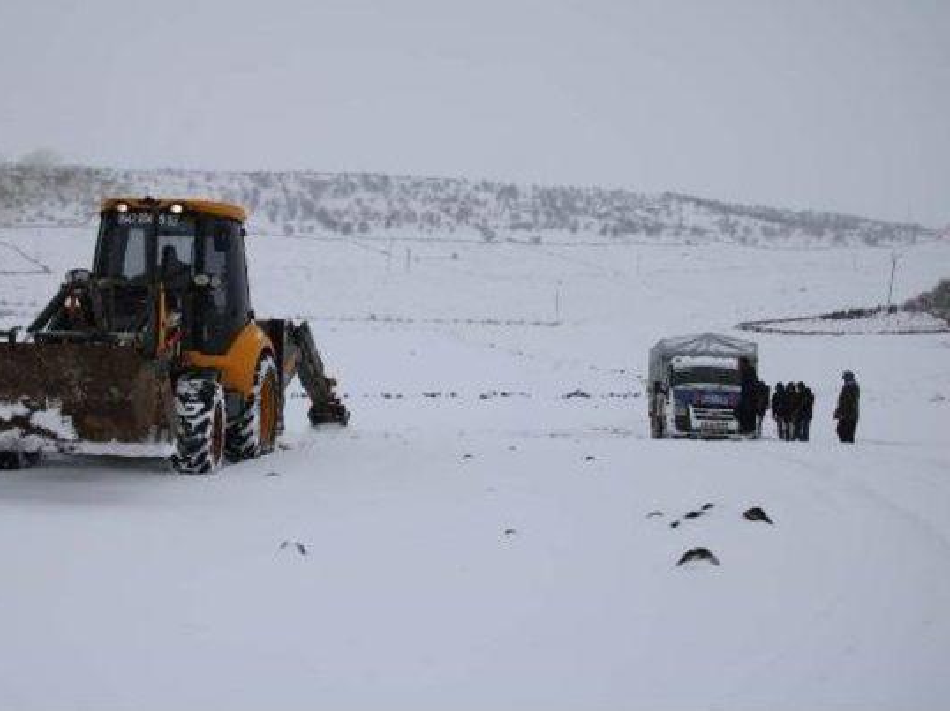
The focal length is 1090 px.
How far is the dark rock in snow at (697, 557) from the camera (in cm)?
635.2
